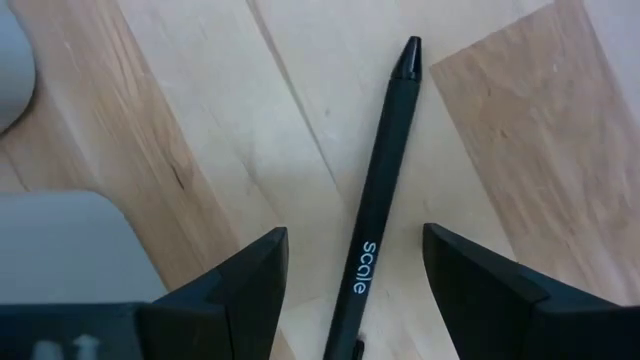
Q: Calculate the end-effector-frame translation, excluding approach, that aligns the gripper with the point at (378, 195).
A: right: 0.8 centimetres, then up: 1.6 centimetres
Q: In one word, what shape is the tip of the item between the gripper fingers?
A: Conical
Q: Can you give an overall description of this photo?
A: A black pen with the word "scale" printed on it in white lies on a light wooden surface. Two dark gripper fingers reach in from the bottom, one on each side of the pen. Pale grey objects with rounded edges are partly visible at the left.
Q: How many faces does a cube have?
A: A cube has six faces.
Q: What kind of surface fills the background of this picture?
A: Light wood planks
